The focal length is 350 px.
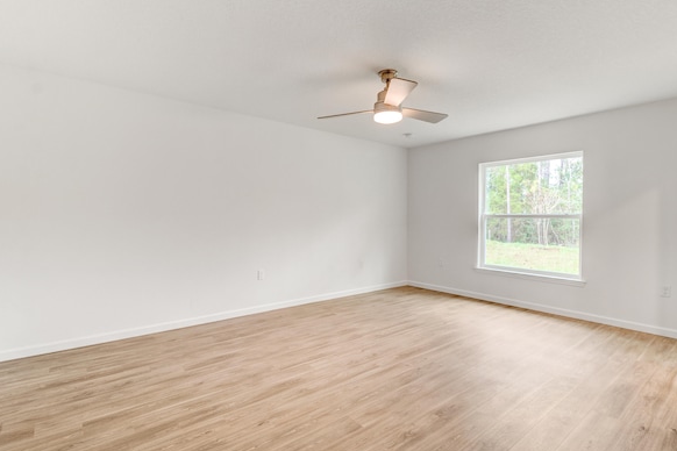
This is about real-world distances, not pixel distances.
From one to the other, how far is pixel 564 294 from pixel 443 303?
1484 millimetres

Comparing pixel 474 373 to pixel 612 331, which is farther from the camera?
pixel 612 331

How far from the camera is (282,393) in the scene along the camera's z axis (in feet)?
7.99

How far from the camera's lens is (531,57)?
2658 mm

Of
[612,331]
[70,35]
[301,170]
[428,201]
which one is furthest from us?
[428,201]

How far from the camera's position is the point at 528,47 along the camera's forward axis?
2.50 meters

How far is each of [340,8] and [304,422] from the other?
8.12ft

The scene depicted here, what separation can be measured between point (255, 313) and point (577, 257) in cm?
406

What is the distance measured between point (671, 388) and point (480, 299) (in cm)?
272

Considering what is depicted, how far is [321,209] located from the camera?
5.11 metres

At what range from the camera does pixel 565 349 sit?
10.5 ft

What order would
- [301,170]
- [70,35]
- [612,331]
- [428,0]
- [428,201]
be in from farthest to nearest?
1. [428,201]
2. [301,170]
3. [612,331]
4. [70,35]
5. [428,0]

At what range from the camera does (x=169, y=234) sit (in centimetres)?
380

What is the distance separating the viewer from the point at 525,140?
466 centimetres

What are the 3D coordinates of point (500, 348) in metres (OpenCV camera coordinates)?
(1.51, 1.14, 3.22)

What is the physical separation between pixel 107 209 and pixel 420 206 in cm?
450

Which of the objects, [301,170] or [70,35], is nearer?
[70,35]

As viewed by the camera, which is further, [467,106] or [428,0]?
[467,106]

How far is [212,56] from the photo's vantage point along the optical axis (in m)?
2.76

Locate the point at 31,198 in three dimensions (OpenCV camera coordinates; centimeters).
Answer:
(-265, -24, 309)

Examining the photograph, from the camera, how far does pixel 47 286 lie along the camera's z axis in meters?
3.16

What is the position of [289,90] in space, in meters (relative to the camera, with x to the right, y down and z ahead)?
(-0.49, -1.34, 3.45)

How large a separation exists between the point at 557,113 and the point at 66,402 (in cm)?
527
